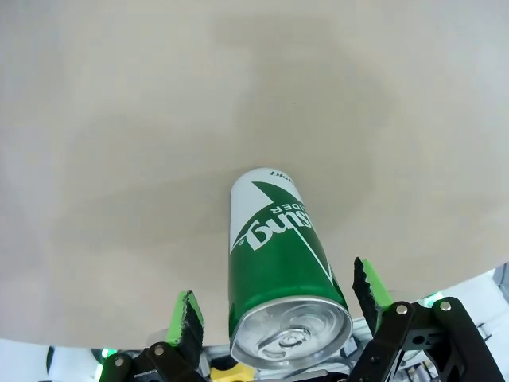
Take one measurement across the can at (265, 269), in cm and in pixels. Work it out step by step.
Actual size ~ 4.1 cm
Opposite edges: (229, 270), (330, 268)
Size in pixels = sqrt((330 - 229)**2 + (270 - 268)**2) = 101 px
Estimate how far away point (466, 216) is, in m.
0.250
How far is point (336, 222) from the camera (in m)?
0.239
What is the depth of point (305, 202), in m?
0.229
